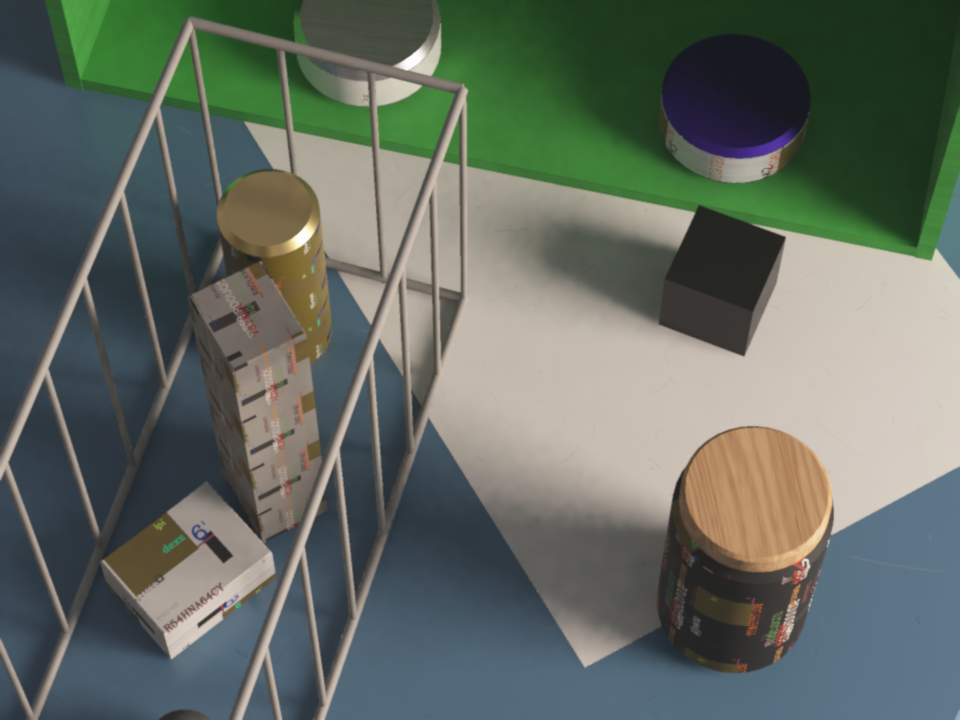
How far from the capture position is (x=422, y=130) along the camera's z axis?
148.6 cm

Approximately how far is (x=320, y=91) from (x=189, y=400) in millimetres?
206

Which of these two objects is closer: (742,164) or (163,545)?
(163,545)

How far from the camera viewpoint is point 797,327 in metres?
1.436

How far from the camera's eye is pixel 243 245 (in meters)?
1.307

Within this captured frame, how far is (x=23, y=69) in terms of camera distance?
1518 mm

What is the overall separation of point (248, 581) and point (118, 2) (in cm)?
39.1

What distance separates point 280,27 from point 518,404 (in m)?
0.283

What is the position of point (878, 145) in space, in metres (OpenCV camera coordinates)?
(0.230, -0.124, 1.481)

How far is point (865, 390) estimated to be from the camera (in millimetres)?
1418

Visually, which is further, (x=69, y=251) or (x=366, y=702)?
(x=69, y=251)

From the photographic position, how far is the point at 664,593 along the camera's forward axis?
1314mm

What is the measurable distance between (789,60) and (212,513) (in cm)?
42.3

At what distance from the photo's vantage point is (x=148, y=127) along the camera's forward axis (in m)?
1.245

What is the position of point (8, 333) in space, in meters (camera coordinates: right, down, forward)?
(-0.264, -0.015, 1.434)

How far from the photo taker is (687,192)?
146.6 cm
